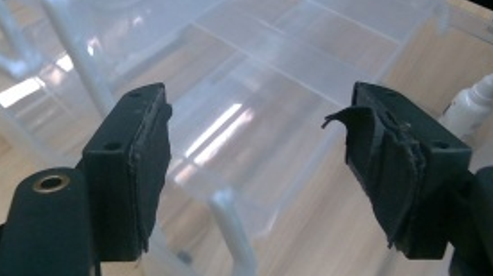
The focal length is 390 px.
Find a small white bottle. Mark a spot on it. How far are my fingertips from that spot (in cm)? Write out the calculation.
Where the fingertips would meet: pixel (264, 144), depth ≈ 11.4 cm
Small white bottle: pixel (472, 101), depth ≈ 33.1 cm
Forward = object depth − fingertip depth = 33.1 − 11.4 = 21.7 cm
Right of the fingertips ≈ 19.7 cm
Down from the fingertips ≈ -2.2 cm
Distance = √(forward² + right² + down²) = √(21.7² + 19.7² + (-2.2)²) = 29.4 cm
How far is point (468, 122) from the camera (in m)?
0.337
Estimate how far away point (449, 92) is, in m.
0.424
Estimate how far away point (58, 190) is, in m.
0.069
